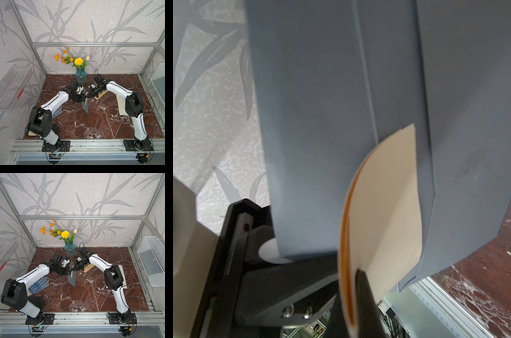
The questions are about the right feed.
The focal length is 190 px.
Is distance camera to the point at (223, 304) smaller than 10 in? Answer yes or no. yes
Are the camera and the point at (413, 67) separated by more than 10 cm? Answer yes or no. no
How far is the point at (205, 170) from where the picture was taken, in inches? about 20.7 in
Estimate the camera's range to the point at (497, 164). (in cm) about 11.4 cm
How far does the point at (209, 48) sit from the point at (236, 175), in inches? about 11.9 in
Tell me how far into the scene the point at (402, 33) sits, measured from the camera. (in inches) about 2.6 in
